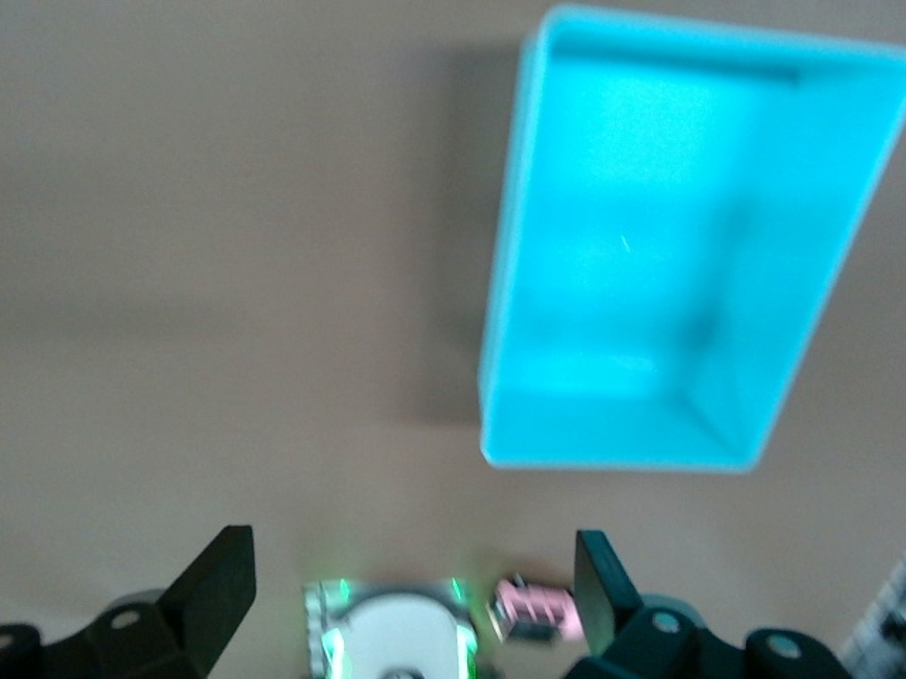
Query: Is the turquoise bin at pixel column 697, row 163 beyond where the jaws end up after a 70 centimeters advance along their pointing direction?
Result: No.
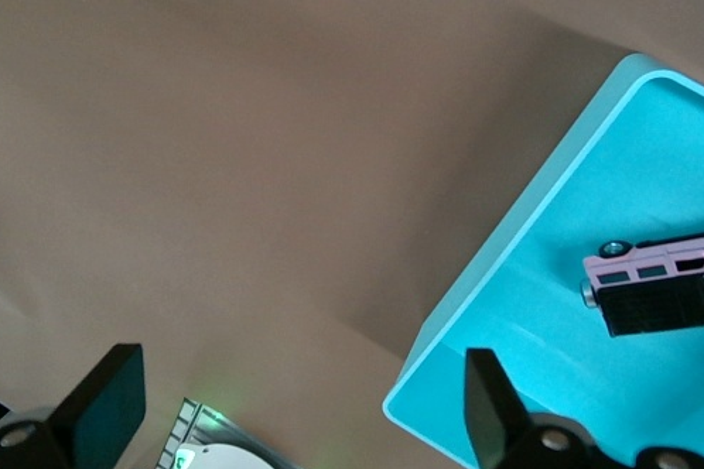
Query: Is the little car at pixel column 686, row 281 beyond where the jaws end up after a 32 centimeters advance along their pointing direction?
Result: No.
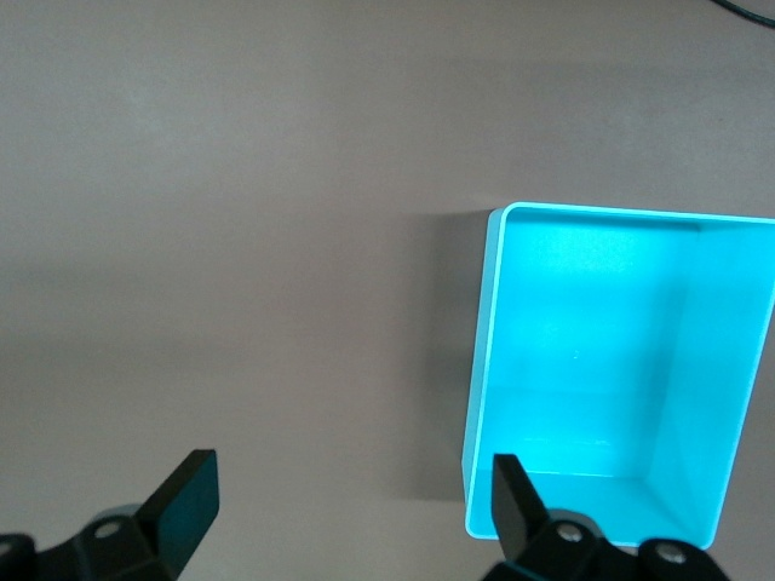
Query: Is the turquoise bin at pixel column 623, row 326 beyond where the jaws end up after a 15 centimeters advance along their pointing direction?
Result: Yes.
